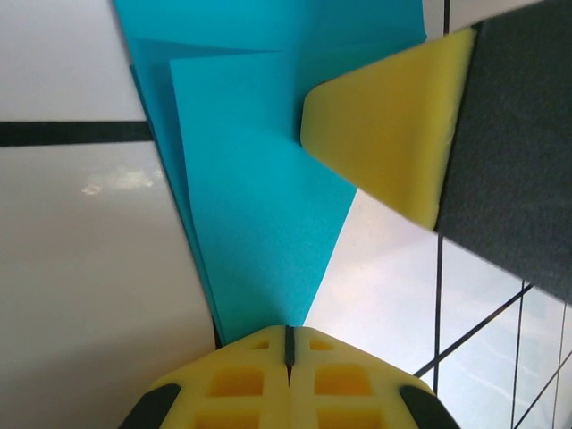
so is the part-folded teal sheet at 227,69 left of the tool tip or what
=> Yes
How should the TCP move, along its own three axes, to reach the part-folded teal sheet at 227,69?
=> 0.014 m left / 0.067 m up / 0.013 m forward
